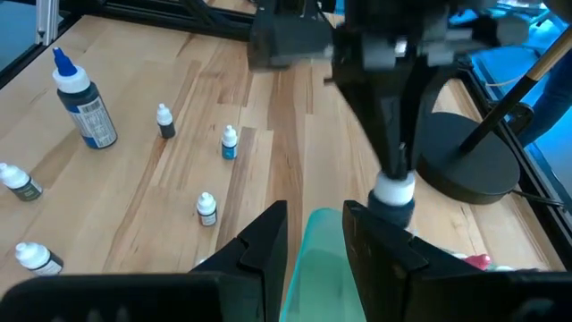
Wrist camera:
If this image were projected onto a thin screen and watched from in front of the screen, would the small white bottle near (206, 204) appear to the left or right of the white cap near (14, 178)?

right

After a horizontal flip (left swapped with right), which half of the image would the white cap near (14, 178) be in, right or left?

right

